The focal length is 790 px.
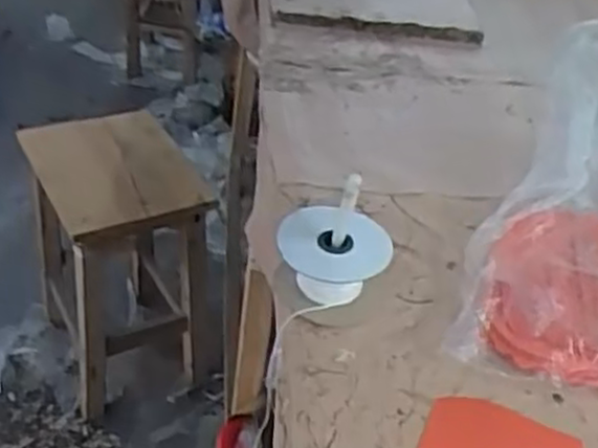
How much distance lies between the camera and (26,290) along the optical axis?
177.6 cm

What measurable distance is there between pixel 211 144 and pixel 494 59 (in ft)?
3.815

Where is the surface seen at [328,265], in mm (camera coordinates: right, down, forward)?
(23, 32, 614)

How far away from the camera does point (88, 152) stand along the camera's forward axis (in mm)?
1256

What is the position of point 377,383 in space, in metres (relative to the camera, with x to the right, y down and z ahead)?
(0.058, 0.118, 0.582)

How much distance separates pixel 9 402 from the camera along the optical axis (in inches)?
55.65

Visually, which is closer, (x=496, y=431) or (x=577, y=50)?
(x=496, y=431)

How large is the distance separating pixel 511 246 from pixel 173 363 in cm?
100.7

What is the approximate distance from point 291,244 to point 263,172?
171mm

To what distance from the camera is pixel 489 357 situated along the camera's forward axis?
603mm

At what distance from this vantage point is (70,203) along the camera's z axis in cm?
118.6

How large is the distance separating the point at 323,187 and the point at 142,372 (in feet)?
3.041

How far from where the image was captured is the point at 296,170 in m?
0.774

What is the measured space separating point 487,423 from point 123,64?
207.0 cm

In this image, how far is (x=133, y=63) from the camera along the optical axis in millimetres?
2382

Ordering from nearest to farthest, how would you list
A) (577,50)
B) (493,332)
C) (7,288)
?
(493,332), (577,50), (7,288)

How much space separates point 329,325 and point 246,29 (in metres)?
0.986

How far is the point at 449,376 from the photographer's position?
1.942 ft

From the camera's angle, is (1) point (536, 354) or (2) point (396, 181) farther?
(2) point (396, 181)

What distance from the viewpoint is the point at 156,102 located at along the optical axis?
2202 millimetres

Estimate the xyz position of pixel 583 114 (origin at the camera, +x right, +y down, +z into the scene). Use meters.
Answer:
(0.277, -0.107, 0.760)

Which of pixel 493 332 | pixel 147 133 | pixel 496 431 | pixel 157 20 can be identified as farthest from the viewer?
pixel 157 20

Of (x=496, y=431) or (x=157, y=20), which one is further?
(x=157, y=20)
